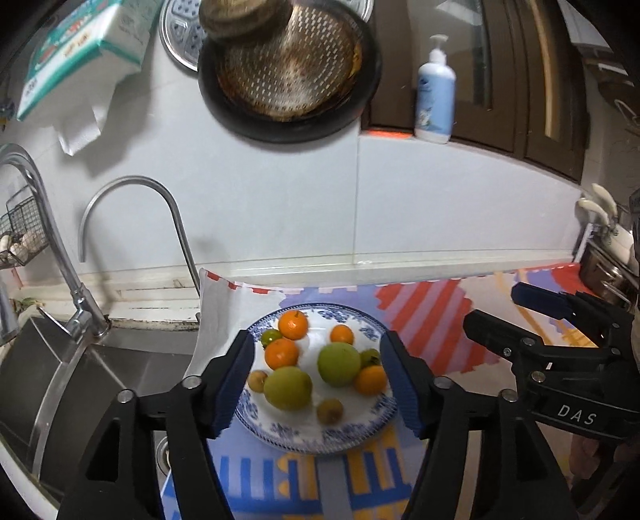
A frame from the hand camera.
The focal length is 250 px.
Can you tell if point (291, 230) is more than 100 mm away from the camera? Yes
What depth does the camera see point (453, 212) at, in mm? I'd estimate 363 mm.
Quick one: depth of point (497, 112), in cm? Point (497, 112) sits about 31.2 cm away.
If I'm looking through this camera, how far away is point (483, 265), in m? It's 0.413 m away.
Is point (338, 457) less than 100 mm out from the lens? No
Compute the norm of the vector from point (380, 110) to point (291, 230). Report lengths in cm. Roughly 24.7 cm in a straight line.
